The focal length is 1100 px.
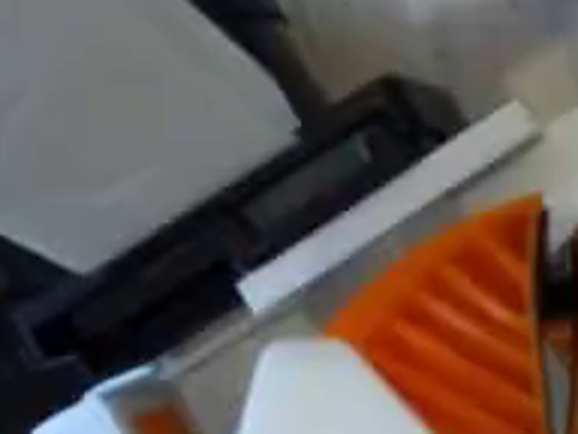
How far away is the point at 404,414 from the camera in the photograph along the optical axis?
15.7 centimetres

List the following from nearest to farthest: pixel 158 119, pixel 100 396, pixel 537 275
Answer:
pixel 537 275, pixel 158 119, pixel 100 396

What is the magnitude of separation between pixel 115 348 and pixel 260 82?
0.073m

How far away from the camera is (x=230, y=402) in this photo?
28.9cm

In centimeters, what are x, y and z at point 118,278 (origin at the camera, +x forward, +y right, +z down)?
(24.6, -3.5, 1.3)

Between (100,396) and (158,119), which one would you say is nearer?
(158,119)

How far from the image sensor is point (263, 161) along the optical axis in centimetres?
23.3

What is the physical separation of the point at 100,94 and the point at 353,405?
0.079 m

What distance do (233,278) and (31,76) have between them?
0.068 m

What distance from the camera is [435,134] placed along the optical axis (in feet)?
0.751

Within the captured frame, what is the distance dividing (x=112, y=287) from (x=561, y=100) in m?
0.215

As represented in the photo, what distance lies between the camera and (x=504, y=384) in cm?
15.9

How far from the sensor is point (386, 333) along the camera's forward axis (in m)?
0.171

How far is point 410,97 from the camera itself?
0.226m

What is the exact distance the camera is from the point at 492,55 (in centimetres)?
41.1

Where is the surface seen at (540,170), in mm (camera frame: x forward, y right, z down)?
(221, 51, -10)

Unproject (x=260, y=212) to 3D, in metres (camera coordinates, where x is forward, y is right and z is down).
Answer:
(0.235, -0.005, -0.001)

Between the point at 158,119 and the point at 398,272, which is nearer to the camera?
the point at 398,272

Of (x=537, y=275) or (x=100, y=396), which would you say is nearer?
(x=537, y=275)

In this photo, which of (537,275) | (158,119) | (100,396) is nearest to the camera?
(537,275)

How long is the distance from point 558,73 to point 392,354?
0.260m

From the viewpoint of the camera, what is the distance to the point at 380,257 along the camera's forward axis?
0.228 meters

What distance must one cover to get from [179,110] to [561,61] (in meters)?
0.224
